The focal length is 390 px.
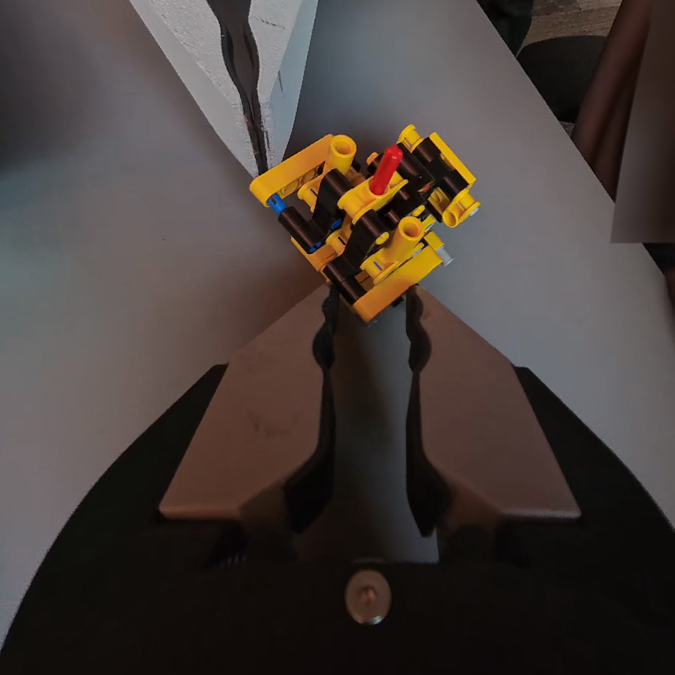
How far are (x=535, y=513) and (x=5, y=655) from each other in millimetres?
74

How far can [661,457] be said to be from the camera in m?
0.17

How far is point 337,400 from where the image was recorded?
0.15m

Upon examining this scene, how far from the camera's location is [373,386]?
15.6cm

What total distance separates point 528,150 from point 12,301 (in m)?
0.24

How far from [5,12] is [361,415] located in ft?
0.72

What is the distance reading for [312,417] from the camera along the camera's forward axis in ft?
0.27

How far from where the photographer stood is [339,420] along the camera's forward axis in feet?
0.49

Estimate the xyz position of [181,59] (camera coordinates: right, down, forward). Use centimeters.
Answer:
(-4.6, -8.5, 12.1)

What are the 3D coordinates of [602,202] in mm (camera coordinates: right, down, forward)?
(153, -78, 207)

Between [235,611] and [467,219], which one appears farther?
[467,219]

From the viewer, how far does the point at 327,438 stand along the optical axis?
0.08m

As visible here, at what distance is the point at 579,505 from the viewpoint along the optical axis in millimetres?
62

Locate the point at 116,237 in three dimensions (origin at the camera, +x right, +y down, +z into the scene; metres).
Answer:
(-0.081, -0.038, 0.154)

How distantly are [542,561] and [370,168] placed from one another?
11.6 centimetres

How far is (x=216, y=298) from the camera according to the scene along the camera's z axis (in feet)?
0.51

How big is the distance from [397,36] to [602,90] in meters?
0.14

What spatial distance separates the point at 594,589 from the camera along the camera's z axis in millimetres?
52

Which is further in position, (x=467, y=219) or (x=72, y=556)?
(x=467, y=219)

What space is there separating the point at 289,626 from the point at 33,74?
0.21 metres
